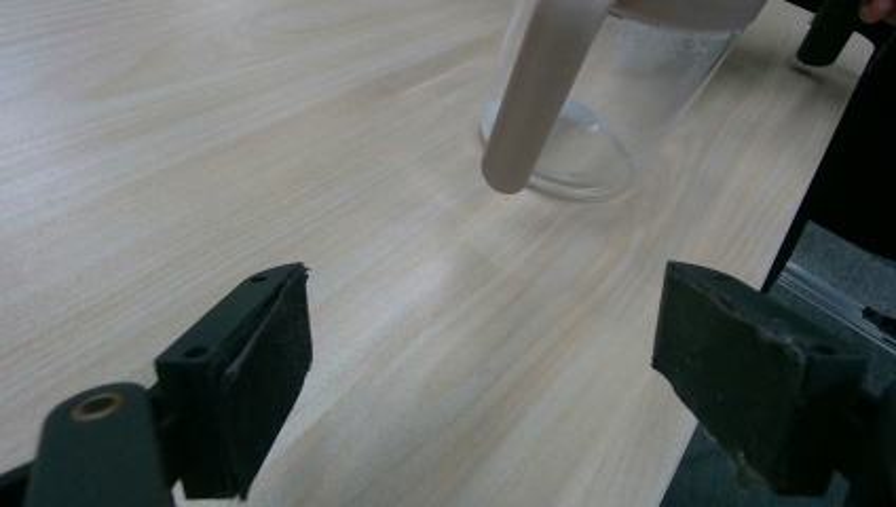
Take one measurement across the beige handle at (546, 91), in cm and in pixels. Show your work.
Real span ≈ 1.7 cm
Edges: (512, 75), (565, 100)
Span in the image = √((565 - 512)² + (100 - 75)²) = 59 px
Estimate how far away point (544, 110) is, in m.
0.133
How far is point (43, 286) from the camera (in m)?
0.130
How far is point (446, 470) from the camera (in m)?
0.120
